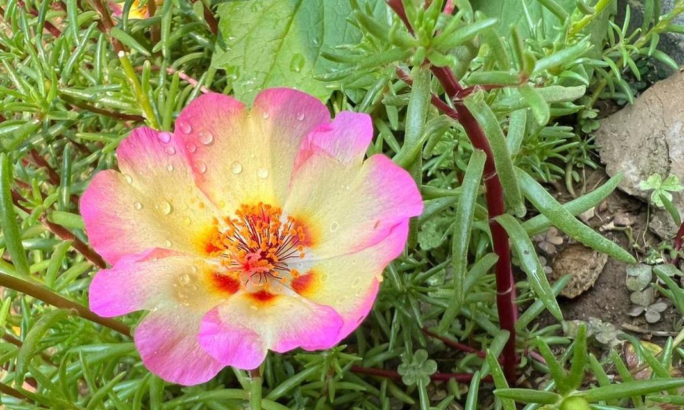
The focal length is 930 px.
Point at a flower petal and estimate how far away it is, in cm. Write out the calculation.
Pixel: (247, 143)
Opposite edges: (194, 167), (327, 109)
Size in pixels = √((327 − 194)² + (167 − 109)²) = 145 px
Actual size ≈ 2.1 cm
Depth = focal length × actual size / size in pixels = 930 × 2.1 / 145 = 13.5 cm
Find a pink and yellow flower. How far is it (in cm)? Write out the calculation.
Pixel: (245, 230)
Opposite edges: (91, 290), (406, 173)
Size in pixels = √((406 − 91)² + (290 − 173)²) = 336 px
Actual size ≈ 4.7 cm
Depth = focal length × actual size / size in pixels = 930 × 4.7 / 336 = 13.0 cm
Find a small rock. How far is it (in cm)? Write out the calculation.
Pixel: (578, 268)
Opposite edges: (561, 292), (597, 252)
Size in pixels = √((597 − 561)² + (292 − 252)²) = 54 px
Actual size ≈ 1.1 cm
Depth = focal length × actual size / size in pixels = 930 × 1.1 / 54 = 18.9 cm
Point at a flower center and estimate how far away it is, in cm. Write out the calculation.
Pixel: (258, 246)
Opposite edges: (211, 238), (304, 255)
Size in pixels = √((304 − 211)² + (255 − 238)²) = 95 px
Actual size ≈ 1.4 cm
Depth = focal length × actual size / size in pixels = 930 × 1.4 / 95 = 13.7 cm
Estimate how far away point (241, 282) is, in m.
0.137
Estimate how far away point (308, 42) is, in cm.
19.6
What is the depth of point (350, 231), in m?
0.131
